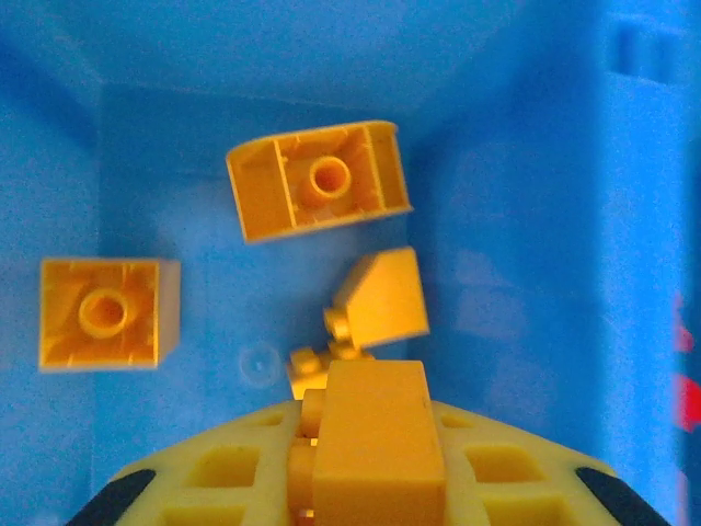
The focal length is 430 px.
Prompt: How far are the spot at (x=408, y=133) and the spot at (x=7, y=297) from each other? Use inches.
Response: roughly 5.9 in

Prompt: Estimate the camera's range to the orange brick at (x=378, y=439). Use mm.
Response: roughly 65 mm

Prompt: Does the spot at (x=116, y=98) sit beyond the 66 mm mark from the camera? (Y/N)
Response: Y

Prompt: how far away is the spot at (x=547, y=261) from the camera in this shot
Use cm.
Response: roughly 10.4 cm

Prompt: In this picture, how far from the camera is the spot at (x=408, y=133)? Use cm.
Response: roughly 18.4 cm

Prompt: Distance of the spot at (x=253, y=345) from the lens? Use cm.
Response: roughly 17.6 cm

